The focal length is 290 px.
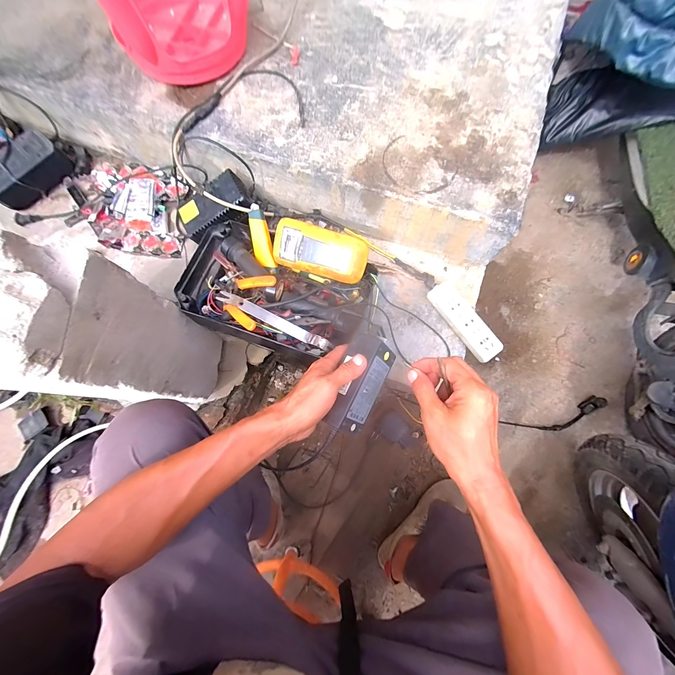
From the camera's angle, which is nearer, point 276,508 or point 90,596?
point 90,596

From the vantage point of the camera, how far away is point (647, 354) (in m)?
0.704

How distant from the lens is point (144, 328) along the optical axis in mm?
423

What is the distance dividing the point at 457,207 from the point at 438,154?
0.132 m

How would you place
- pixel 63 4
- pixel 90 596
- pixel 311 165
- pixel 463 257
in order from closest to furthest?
pixel 90 596 → pixel 311 165 → pixel 463 257 → pixel 63 4

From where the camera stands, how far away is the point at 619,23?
2.002ft

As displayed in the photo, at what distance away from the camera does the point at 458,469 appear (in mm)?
284

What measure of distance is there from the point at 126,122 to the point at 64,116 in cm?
18.2

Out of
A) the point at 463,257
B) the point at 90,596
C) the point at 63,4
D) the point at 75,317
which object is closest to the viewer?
the point at 90,596

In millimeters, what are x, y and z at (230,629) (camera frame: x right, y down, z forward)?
(-142, 387, 380)

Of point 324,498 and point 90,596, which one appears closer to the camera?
point 90,596

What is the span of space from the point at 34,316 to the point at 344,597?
573 mm

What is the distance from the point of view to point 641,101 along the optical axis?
2.544 ft

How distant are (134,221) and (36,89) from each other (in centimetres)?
32.9

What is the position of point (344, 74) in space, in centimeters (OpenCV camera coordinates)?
(1.6, -58.9, 64.1)

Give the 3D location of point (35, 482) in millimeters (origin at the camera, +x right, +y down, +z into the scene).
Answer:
(-772, 370, 730)

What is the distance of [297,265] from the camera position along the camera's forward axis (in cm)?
54.3

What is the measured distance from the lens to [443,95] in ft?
2.038

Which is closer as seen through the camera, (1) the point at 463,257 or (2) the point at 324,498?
(1) the point at 463,257

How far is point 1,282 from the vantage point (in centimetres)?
27.1

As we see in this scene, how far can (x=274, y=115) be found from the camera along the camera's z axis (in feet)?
1.979

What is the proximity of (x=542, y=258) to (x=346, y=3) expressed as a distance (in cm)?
89.4

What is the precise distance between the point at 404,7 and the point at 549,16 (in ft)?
1.161
